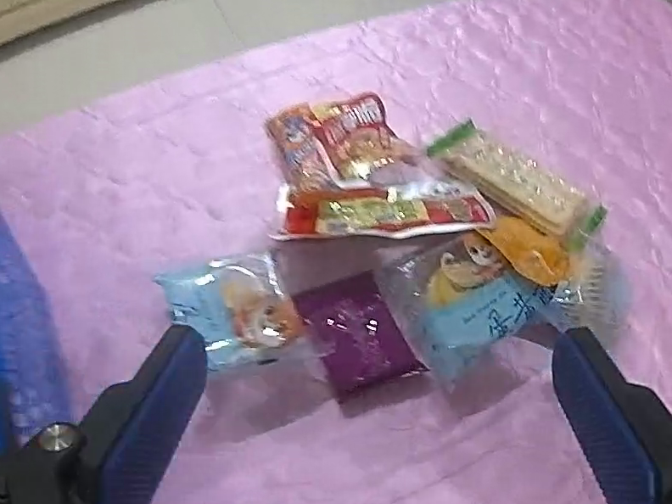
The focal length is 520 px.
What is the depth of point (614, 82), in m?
0.476
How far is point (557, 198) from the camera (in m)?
0.352
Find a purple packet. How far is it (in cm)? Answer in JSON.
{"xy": [347, 315], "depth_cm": 29.9}
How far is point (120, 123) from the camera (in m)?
0.410
